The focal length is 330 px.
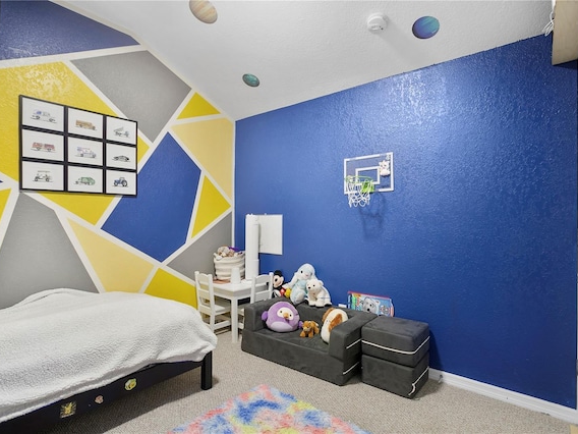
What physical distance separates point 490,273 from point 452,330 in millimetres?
520

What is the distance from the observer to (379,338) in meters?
2.29

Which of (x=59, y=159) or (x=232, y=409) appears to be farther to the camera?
(x=59, y=159)

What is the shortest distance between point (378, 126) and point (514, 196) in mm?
1156

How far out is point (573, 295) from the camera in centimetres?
194

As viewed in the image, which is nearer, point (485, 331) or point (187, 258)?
point (485, 331)

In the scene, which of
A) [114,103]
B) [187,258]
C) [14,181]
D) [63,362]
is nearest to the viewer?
[63,362]

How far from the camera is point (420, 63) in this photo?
248cm

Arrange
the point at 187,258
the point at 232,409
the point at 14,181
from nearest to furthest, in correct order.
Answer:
the point at 232,409 → the point at 14,181 → the point at 187,258

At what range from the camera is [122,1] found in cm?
264

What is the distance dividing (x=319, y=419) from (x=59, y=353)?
58.1 inches

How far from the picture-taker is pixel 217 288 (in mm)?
3280

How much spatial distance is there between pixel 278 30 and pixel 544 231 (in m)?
2.40

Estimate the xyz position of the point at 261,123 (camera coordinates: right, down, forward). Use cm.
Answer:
(-31, -105, 366)

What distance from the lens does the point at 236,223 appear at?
12.9 ft

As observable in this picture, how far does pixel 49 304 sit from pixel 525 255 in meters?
3.29

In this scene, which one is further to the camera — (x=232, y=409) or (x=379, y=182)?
(x=379, y=182)

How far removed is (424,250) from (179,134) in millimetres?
2587

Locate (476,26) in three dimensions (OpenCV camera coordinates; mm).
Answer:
(1241, -1252, 2111)

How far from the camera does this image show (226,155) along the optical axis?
385 cm

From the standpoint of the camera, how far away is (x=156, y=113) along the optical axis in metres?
3.19

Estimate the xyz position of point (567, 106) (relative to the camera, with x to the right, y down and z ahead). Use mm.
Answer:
(1726, -684, 1966)

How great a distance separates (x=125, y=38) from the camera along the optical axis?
2982 mm
